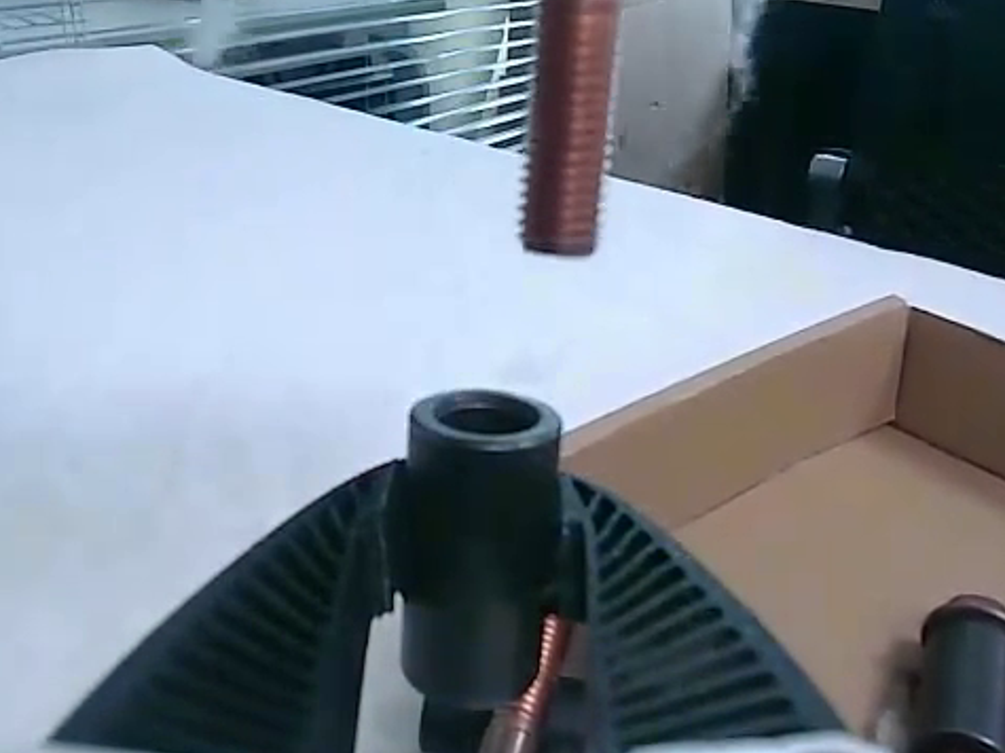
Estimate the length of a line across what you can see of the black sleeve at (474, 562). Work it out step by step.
Physical size ≈ 4.3 cm
Edges: (474, 390), (474, 709)
Size in the image = 709 - 390 = 319 px
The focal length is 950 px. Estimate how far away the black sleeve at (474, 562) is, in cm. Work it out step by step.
Depth = focal length × physical size / size in the image = 950 × 4.3 / 319 = 12.8 cm
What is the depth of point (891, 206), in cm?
76.1
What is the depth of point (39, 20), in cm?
74.7
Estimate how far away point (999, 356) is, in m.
0.262
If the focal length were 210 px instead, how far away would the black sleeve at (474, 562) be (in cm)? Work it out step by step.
Depth = focal length × physical size / size in the image = 210 × 4.3 / 319 = 2.8 cm
